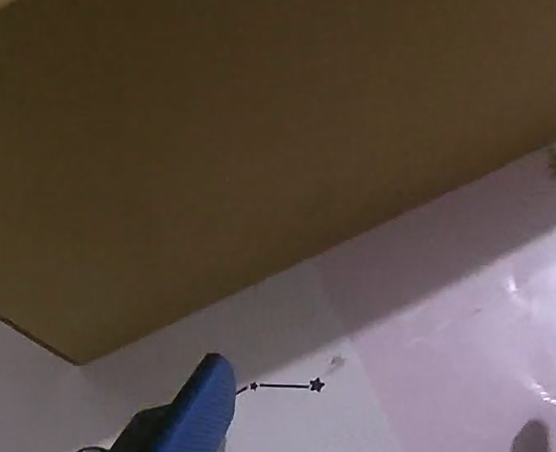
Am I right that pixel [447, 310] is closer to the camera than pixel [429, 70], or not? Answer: No.
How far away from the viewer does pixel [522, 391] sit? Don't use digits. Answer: Twelve centimetres.
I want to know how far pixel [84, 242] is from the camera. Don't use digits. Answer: Eleven centimetres.
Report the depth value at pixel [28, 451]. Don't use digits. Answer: Fourteen centimetres.
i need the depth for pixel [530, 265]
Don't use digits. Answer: Fourteen centimetres.
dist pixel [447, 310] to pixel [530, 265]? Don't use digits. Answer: Three centimetres.
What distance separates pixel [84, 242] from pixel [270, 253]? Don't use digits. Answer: Six centimetres.
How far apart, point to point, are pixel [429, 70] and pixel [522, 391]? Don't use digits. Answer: Nine centimetres.
